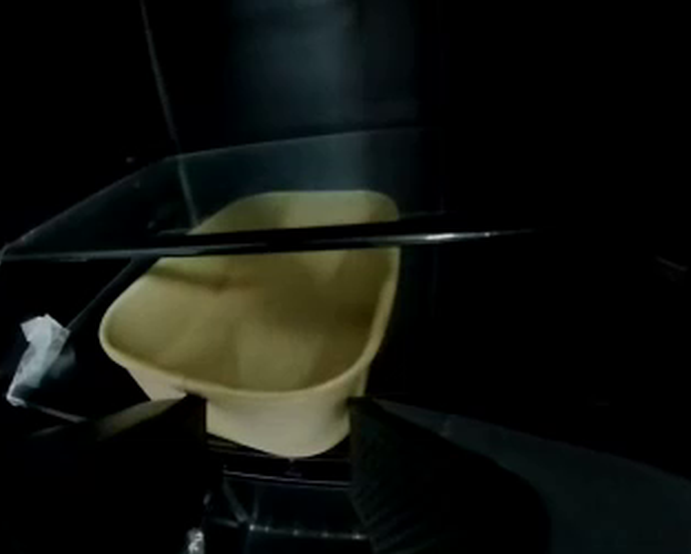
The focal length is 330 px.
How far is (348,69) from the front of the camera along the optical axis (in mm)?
282

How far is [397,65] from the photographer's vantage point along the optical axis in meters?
0.282

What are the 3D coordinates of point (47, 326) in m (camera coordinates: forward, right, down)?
(0.157, -0.181, 0.037)

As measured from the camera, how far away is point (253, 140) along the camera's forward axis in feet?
1.041

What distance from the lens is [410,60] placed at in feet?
0.920

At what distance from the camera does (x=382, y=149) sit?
1.032 ft

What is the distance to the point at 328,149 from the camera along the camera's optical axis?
1.038 ft

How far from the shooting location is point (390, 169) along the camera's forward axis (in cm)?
31.3

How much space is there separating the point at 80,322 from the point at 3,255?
0.246 feet

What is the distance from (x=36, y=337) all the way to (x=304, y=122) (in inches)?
11.49

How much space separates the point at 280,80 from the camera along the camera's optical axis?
28.5 cm

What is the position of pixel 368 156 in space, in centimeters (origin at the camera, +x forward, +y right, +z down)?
(31.5, 2.5, -11.6)
